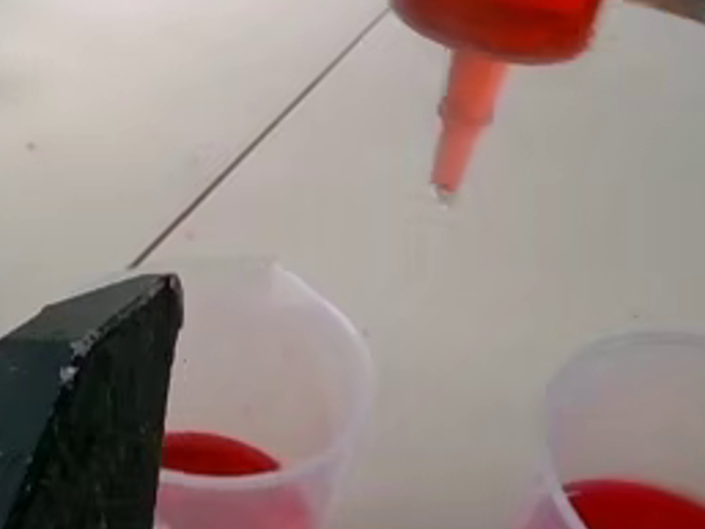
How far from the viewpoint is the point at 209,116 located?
1.658 ft

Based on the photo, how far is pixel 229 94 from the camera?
524 mm

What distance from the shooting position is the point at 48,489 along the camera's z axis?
67mm

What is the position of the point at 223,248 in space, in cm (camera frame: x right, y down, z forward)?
(-5.0, -0.7, 43.1)

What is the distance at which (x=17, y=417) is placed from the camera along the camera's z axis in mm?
70

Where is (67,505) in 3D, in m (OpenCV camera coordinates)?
(-0.018, 0.016, 0.071)

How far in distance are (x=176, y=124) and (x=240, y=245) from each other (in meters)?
0.089

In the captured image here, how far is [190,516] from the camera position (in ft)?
0.776

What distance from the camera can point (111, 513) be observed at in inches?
3.11

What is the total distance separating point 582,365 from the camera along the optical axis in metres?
0.251

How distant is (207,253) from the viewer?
426 millimetres

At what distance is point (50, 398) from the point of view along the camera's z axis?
0.072 meters

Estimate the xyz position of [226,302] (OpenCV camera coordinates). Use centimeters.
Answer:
(-3.2, 1.0, 27.8)
